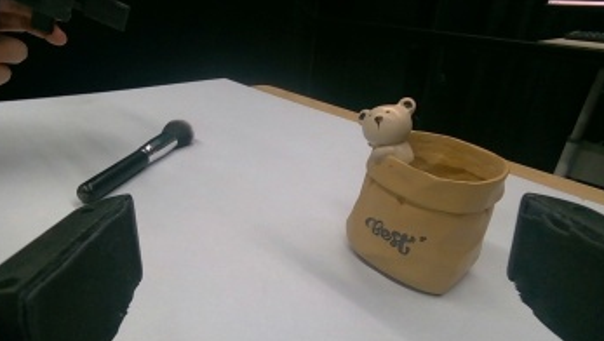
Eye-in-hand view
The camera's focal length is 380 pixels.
distance from camera to the brush @ (133, 169) ... 329 millimeters
nearer the camera, the cup @ (425, 221) or the spot at (220, 221) ... the cup @ (425, 221)
the spot at (570, 86) vs the spot at (463, 310) farther ... the spot at (570, 86)
closest between the spot at (589, 308) and the spot at (98, 68) ... the spot at (589, 308)
far object the spot at (371, 32) vs the spot at (147, 204) ... the spot at (371, 32)
the cup @ (425, 221) / the brush @ (133, 169) distance ... 251 millimeters
the spot at (463, 310) to the spot at (371, 32) dist ... 1248 millimeters
